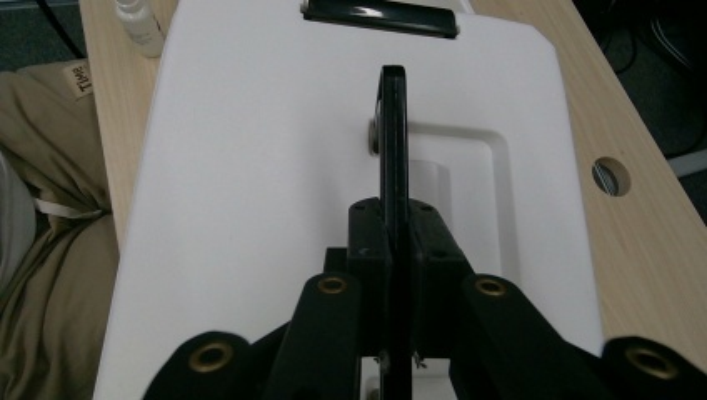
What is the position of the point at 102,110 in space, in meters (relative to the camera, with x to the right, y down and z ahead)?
(-0.246, -0.088, 0.354)

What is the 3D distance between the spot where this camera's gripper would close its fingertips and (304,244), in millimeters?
26

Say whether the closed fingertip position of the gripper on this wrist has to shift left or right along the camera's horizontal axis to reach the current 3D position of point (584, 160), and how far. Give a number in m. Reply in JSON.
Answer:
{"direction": "right", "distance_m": 0.255}

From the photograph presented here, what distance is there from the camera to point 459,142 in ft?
0.512

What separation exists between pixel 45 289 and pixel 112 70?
23.8 cm

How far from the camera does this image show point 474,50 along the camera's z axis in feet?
0.532

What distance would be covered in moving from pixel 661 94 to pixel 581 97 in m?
1.376

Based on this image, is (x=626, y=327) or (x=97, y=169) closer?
(x=626, y=327)

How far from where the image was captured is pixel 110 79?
364 millimetres

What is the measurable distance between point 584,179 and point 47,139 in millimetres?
623

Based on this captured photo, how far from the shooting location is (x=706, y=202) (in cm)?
128.3

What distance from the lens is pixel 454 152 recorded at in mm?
155

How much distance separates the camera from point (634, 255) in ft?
1.259

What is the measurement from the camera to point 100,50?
37.2 cm

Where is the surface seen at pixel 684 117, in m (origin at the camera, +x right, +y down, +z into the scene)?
(1.277, -0.318, 1.388)

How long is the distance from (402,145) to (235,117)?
68 mm

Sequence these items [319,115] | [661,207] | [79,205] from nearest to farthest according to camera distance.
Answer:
[319,115] < [661,207] < [79,205]

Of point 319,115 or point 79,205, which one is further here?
point 79,205

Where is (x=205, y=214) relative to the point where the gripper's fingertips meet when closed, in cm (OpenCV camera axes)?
(-5.5, -0.2, 0.1)

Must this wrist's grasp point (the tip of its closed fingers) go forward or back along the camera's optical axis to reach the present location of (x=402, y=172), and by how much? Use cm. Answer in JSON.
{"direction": "back", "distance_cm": 2.2}

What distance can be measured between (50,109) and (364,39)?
0.454 metres

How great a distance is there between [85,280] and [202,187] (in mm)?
373

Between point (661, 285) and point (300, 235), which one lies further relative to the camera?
point (661, 285)

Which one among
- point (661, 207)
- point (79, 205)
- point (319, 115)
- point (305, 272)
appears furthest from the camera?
point (79, 205)

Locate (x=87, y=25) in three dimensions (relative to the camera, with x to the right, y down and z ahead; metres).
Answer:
(-0.279, -0.183, 0.378)

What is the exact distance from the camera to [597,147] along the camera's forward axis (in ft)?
1.375

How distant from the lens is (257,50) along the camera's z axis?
0.141 meters
